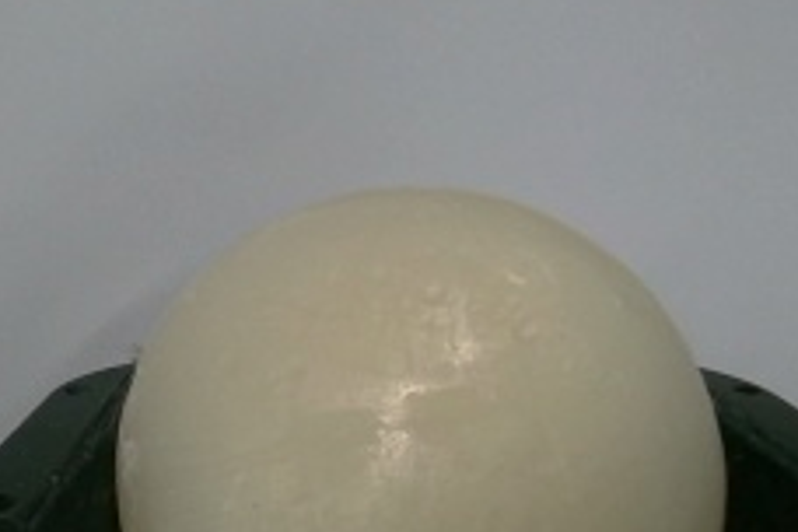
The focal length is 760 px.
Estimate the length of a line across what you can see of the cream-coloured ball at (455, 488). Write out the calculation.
Physical size ≈ 5.9 cm
Edge pixels: (120, 488), (722, 488)
Size in the image = 722 - 120 = 602 px
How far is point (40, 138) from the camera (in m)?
0.139
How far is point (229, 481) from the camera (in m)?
0.069
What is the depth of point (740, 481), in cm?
7.9
